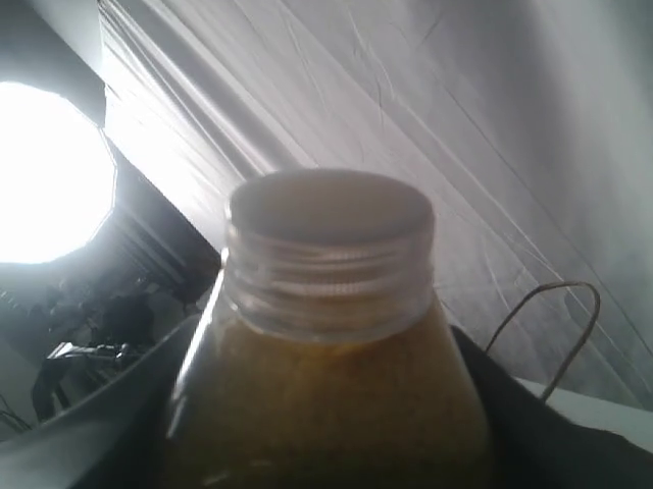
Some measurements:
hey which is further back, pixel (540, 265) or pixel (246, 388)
pixel (540, 265)

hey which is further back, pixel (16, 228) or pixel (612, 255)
pixel (16, 228)

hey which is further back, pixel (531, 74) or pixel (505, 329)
pixel (505, 329)

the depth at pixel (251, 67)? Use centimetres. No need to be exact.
81 centimeters

